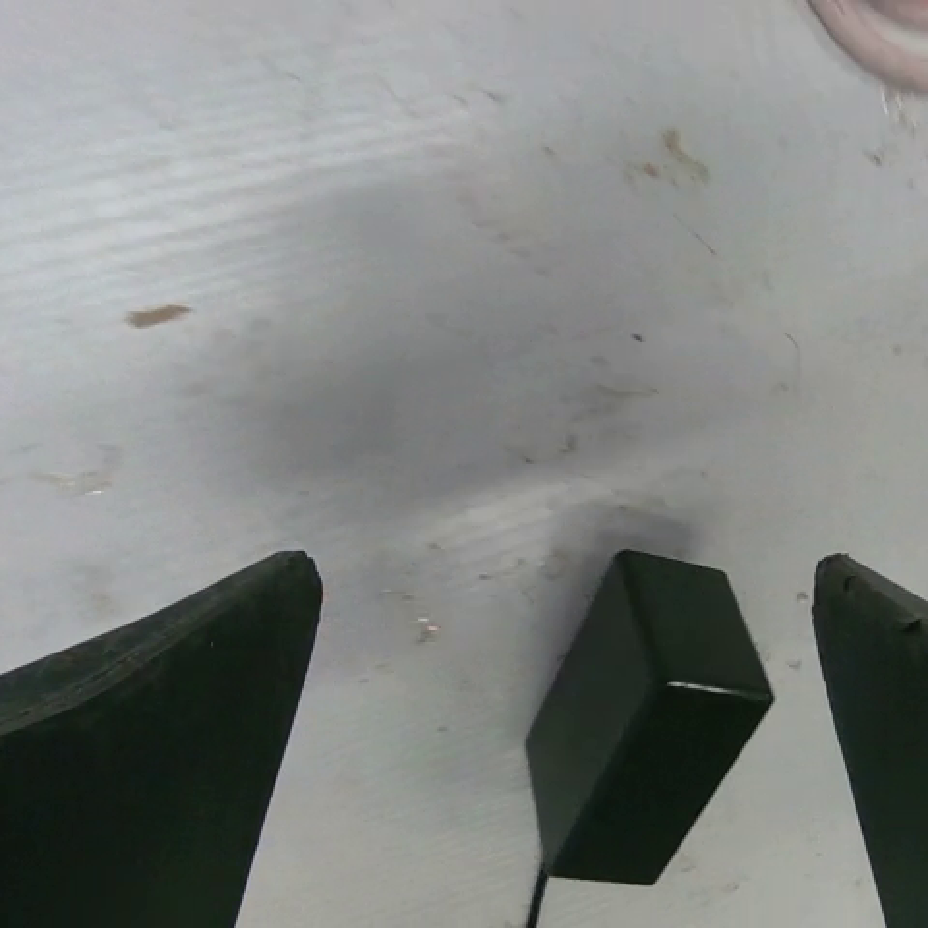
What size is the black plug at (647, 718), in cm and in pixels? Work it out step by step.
Real size ≈ 8.2 cm
Opposite edges: (570, 878), (721, 570)
Size in the image = √((721 - 570)² + (878 - 570)²) = 343 px
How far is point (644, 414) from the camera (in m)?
0.220
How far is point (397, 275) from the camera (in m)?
0.195
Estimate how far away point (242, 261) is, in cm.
18.6
